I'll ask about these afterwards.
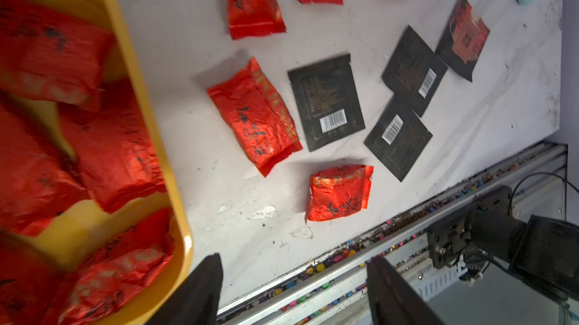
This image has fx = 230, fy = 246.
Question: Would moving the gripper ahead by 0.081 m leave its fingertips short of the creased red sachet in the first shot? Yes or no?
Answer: No.

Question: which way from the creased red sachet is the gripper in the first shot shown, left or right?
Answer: Right.

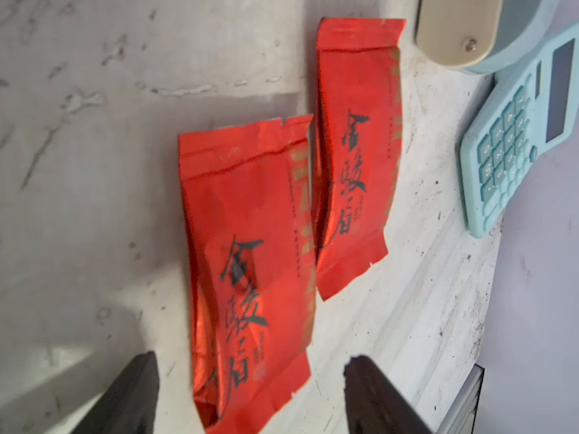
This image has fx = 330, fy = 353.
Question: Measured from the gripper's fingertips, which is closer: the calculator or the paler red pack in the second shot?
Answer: The paler red pack.

